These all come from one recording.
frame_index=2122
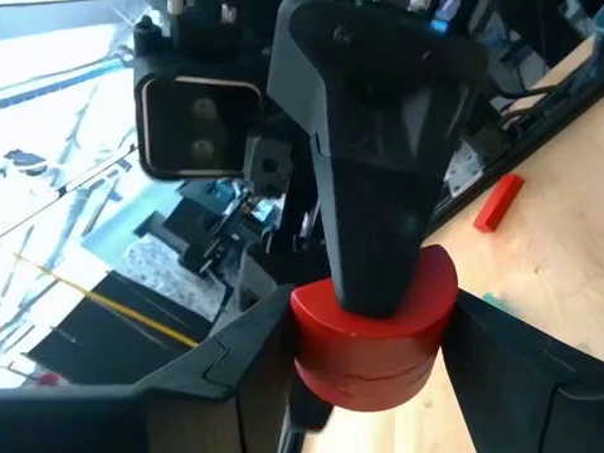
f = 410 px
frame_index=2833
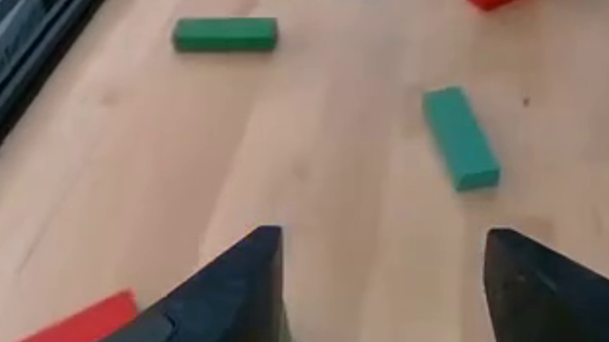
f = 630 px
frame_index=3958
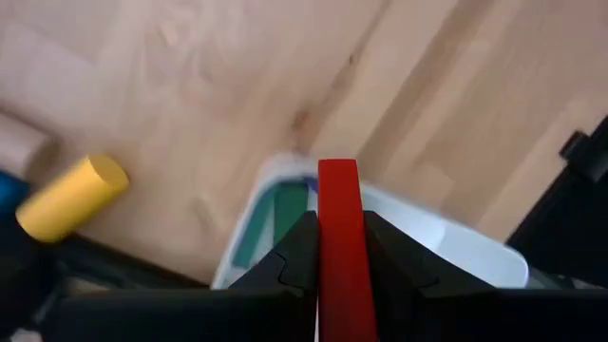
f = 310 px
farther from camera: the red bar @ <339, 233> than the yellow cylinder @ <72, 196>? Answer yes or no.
No

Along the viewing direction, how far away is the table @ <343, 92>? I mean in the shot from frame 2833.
Maybe 16.6 inches.

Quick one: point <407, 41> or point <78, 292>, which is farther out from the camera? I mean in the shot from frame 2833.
That's point <407, 41>.

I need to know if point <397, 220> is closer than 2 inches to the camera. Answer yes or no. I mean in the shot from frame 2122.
No

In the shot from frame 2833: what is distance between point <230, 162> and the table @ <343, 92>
The distance is about 3.6 inches.

